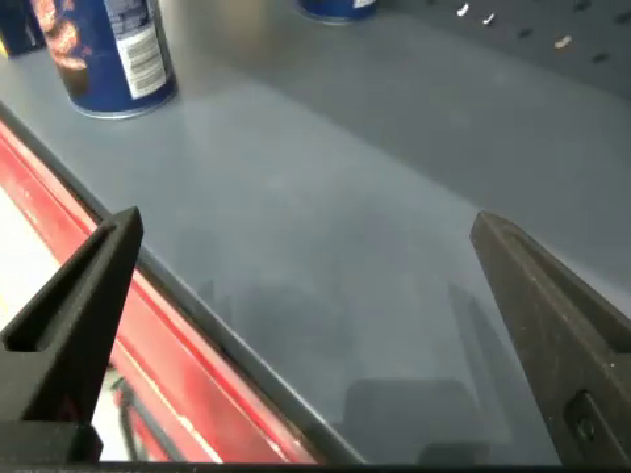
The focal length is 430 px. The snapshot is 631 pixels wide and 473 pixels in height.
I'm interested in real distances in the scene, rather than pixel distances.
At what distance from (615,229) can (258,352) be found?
0.17 m

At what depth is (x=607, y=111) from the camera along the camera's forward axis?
0.874ft

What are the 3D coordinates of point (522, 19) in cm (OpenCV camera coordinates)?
(13.4, -14.2, 28.9)

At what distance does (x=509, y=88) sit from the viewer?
275mm

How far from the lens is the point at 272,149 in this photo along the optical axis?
9.16 inches

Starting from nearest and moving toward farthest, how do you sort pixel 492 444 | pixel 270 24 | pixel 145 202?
pixel 492 444 < pixel 145 202 < pixel 270 24

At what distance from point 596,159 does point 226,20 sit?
25.9 centimetres

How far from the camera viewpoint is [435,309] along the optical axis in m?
0.18

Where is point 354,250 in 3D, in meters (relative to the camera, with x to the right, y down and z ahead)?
(0.017, 0.006, 0.194)

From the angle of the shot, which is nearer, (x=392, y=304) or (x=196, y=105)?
(x=392, y=304)

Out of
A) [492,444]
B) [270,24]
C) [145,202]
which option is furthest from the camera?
[270,24]

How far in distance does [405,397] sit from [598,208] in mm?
141

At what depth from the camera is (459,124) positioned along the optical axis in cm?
25.1

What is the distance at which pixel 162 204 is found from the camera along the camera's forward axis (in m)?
0.20

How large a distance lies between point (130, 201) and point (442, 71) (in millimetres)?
209

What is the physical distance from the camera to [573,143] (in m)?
0.25

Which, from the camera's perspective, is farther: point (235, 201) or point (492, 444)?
point (235, 201)

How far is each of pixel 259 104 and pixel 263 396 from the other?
6.76 inches

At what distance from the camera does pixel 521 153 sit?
0.24m

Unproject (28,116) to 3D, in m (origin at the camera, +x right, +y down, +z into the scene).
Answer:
(-0.173, -0.073, 0.243)

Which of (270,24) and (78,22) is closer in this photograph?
(78,22)

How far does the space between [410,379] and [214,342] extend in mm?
75

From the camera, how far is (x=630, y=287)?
0.630 ft
